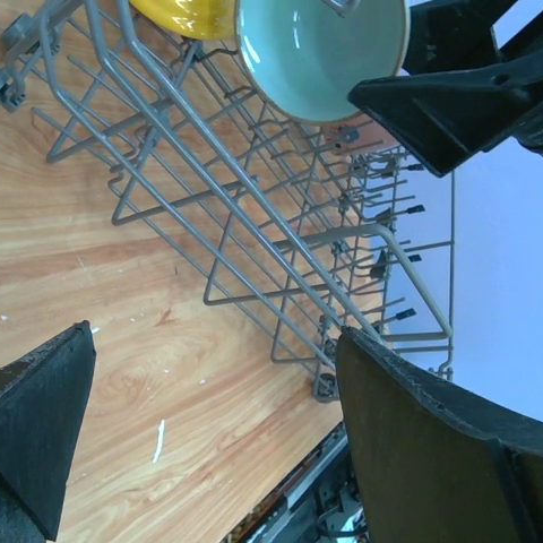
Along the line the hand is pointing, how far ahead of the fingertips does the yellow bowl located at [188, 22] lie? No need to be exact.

I'd say 30 cm.

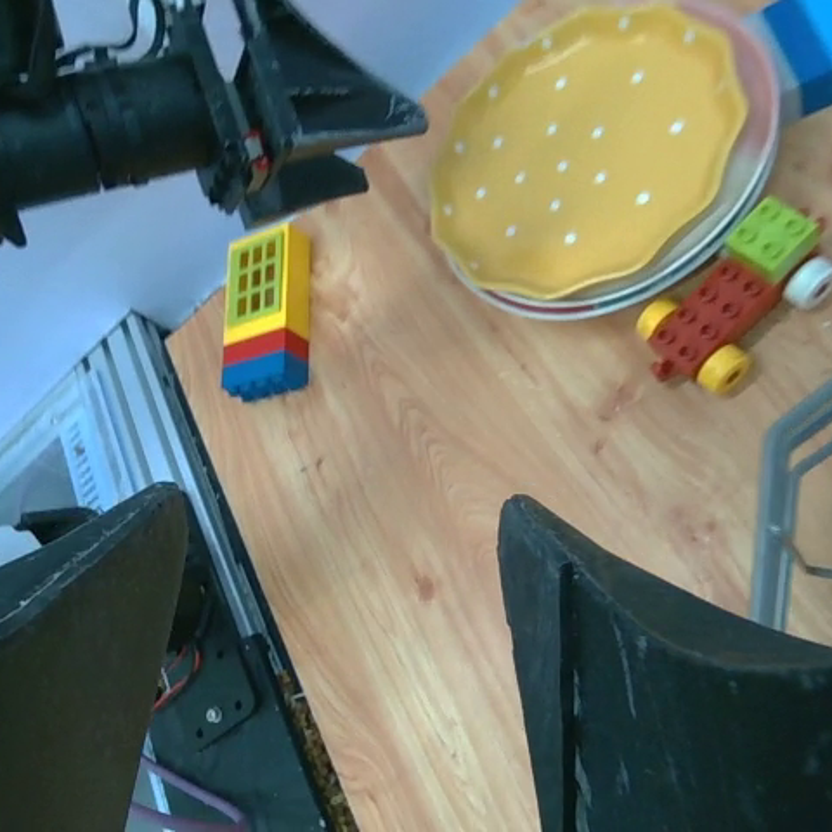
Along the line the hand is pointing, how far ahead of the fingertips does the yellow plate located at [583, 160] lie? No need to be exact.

I'd say 33 cm.

